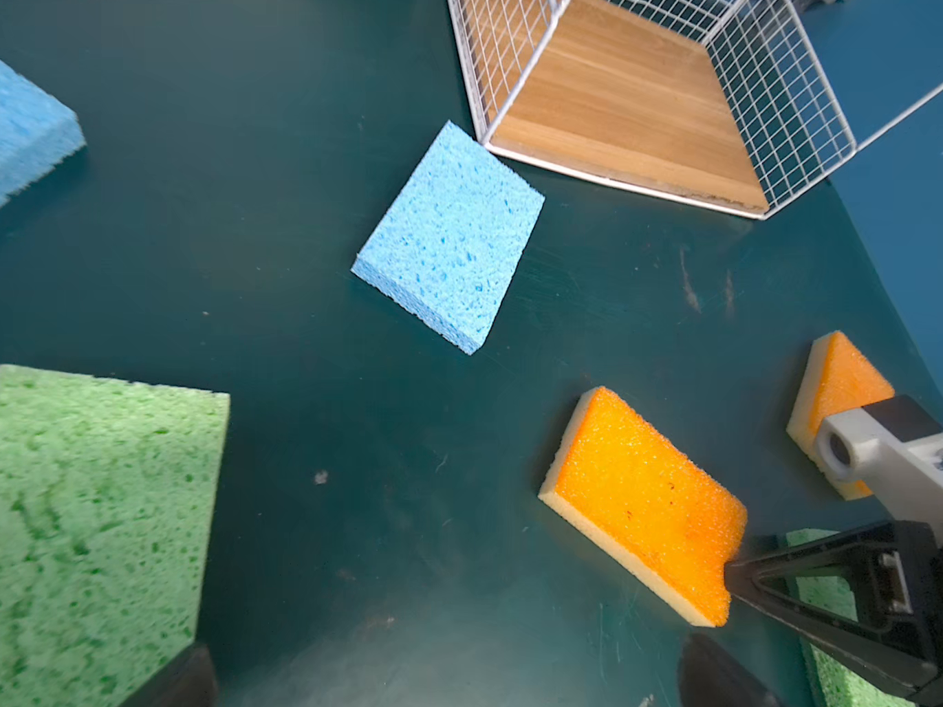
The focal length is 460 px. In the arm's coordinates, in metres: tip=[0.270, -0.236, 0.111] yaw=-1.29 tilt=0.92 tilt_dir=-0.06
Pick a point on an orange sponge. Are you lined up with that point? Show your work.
Orange sponge: at (625, 486)
Where the gripper would land if lowered vertically: (335, 625)
Error right in the picture ≈ 0.141 m
Error up in the picture ≈ 0.056 m
Picture right, in the arm's axes = (cos(yaw), sin(yaw)) = (cos(-1.29), sin(-1.29)) = (0.277, -0.961)
Picture up, in the arm's axes = (-sin(yaw), cos(yaw)) = (0.961, 0.277)
Move = error right × picture right + error up × picture up = 0.141 × (0.277, -0.961) + 0.056 × (0.961, 0.277) = (0.093, -0.120) m
New position = tip + move = (0.270, -0.236) + (0.093, -0.120) = (0.363, -0.356) m
Length of the move = √(0.093² + (-0.120)²) = 0.152 m
Lined up (within 0.02 m)? 0.152 ≥ 0.02, so no
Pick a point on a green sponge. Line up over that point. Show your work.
Green sponge: at (56, 595)
Where the gripper would land if lowered vertically: (335, 625)
Error right in the picture ≈ -0.086 m
Error up in the picture ≈ 0.010 m
Picture right, in the arm's axes = (cos(yaw), sin(yaw)) = (cos(-1.29), sin(-1.29)) = (0.277, -0.961)
Picture up, in the arm's axes = (-sin(yaw), cos(yaw)) = (0.961, 0.277)
Move = error right × picture right + error up × picture up = -0.086 × (0.277, -0.961) + 0.010 × (0.961, 0.277) = (-0.014, 0.085) m
New position = tip + move = (0.270, -0.236) + (-0.014, 0.085) = (0.256, -0.151) m
Length of the move = √((-0.014)² + 0.085²) = 0.086 m
Lined up before moving (within 0.02 m)? 0.086 ≥ 0.02, so no
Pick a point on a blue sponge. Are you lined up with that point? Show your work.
Blue sponge: at (441, 252)
Where the gripper would land if lowered vertically: (335, 625)
Error right in the picture ≈ 0.037 m
Error up in the picture ≈ 0.161 m
Picture right, in the arm's axes = (cos(yaw), sin(yaw)) = (cos(-1.29), sin(-1.29)) = (0.277, -0.961)
Picture up, in the arm's axes = (-sin(yaw), cos(yaw)) = (0.961, 0.277)
Move = error right × picture right + error up × picture up = 0.037 × (0.277, -0.961) + 0.161 × (0.961, 0.277) = (0.165, 0.009) m
New position = tip + move = (0.270, -0.236) + (0.165, 0.009) = (0.435, -0.227) m
Length of the move = √(0.165² + 0.009²) = 0.165 m
Lined up (within 0.02 m)? 0.165 ≥ 0.02, so no
